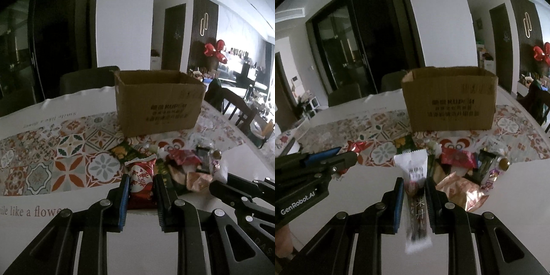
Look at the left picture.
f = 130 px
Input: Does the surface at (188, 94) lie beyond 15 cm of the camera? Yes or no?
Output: Yes
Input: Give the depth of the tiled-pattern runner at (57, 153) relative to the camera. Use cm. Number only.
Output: 32.0
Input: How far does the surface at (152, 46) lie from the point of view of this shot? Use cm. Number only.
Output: 333.9
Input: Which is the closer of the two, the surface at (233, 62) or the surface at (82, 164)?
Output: surface at (82, 164)
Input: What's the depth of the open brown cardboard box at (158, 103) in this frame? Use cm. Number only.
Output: 31.4
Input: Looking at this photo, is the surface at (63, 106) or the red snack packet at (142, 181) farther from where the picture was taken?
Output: surface at (63, 106)
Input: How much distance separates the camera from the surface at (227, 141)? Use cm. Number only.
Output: 36.4
